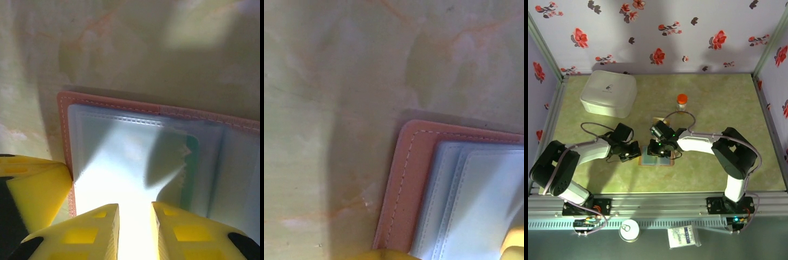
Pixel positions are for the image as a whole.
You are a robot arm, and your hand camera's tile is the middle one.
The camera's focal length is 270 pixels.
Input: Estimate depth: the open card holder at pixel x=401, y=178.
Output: ~8.7 centimeters.
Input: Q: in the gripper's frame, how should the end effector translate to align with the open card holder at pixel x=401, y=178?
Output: 0.6 centimeters right, then 2.5 centimeters up.
